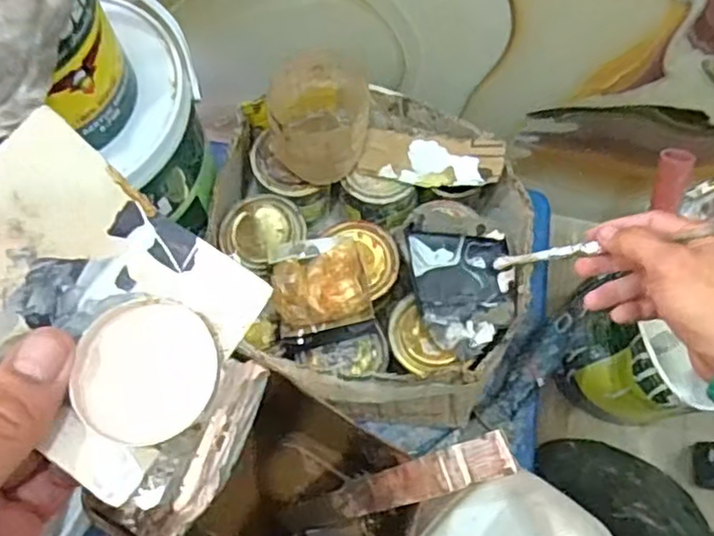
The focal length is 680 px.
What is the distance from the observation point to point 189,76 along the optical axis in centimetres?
45.9

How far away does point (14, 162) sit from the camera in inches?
7.33

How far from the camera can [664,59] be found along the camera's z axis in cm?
53.4

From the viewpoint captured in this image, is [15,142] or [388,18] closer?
[15,142]

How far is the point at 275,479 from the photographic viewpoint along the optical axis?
561mm

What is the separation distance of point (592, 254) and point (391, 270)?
0.155 m

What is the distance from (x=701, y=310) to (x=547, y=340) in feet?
0.597

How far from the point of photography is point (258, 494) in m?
0.555

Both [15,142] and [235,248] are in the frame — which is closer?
[15,142]

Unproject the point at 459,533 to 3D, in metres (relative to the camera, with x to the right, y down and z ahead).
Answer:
(0.056, 0.146, 0.372)

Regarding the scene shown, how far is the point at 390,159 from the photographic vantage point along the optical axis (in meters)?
0.564

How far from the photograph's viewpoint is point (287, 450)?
0.568m

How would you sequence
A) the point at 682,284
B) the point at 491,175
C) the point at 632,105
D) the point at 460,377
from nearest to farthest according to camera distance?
the point at 682,284 → the point at 460,377 → the point at 491,175 → the point at 632,105

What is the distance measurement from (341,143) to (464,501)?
26.2 cm

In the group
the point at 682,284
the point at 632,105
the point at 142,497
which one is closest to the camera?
the point at 142,497

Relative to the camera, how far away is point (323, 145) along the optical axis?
0.497 metres

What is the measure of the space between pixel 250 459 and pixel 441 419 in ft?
0.529

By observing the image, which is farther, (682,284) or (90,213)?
(682,284)

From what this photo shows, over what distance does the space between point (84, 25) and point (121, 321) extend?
0.776 ft

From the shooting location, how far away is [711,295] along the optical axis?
0.387 metres

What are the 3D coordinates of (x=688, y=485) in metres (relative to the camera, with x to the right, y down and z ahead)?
(0.348, 0.228, 0.711)

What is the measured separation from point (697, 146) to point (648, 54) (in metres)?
0.124

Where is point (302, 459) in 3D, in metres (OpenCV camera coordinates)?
(-0.046, 0.160, 0.568)
